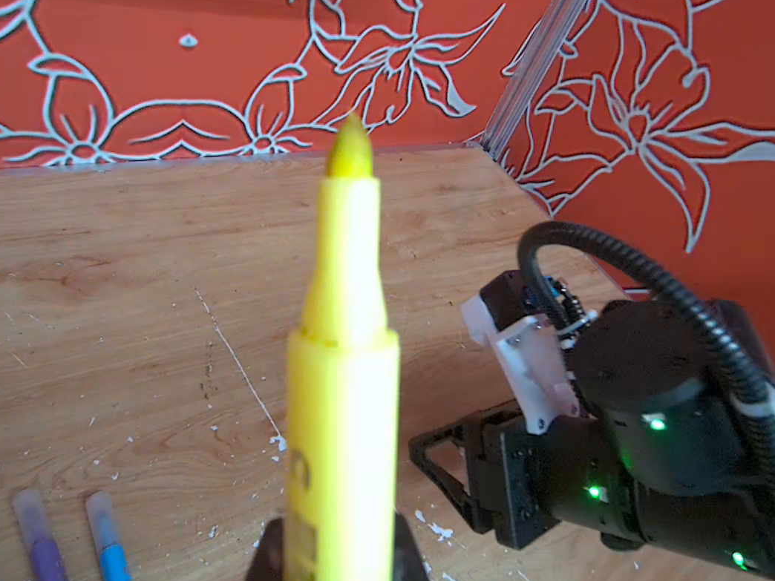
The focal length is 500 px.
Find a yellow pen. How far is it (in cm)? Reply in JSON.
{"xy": [342, 409], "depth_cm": 6.2}
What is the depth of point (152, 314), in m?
0.469
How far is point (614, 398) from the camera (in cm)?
20.9
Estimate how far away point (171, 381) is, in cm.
43.0
